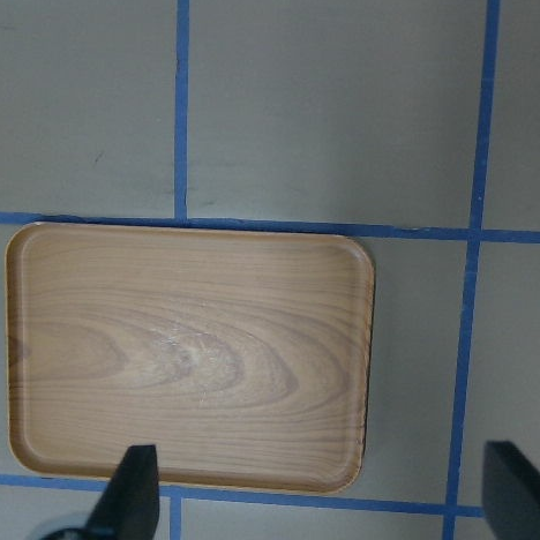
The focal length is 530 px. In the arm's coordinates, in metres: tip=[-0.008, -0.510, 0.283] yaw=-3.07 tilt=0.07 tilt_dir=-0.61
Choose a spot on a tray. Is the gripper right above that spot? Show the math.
Tray: at (215, 346)
Going straight down, the gripper lands at: (311, 308)
Gap right in the image ≈ -0.084 m
Gap up in the image ≈ -0.033 m
Image right, in the arm's axes = (cos(yaw), sin(yaw)) = (cos(-3.07), sin(-3.07)) = (-0.997, -0.072)
Image up, in the arm's axes = (-sin(yaw), cos(yaw)) = (0.072, -0.997)
Move = gap right × image right + gap up × image up = -0.084 × (-0.997, -0.072) + (-0.033) × (0.072, -0.997) = (0.081, 0.039) m
Target = tip + move = (-0.008, -0.510) + (0.081, 0.039) = (0.073, -0.471) m
Length of the move = √(0.081² + 0.039²) = 0.090 m
Lined up (within 0.02 m)? 0.090 ≥ 0.02, so no
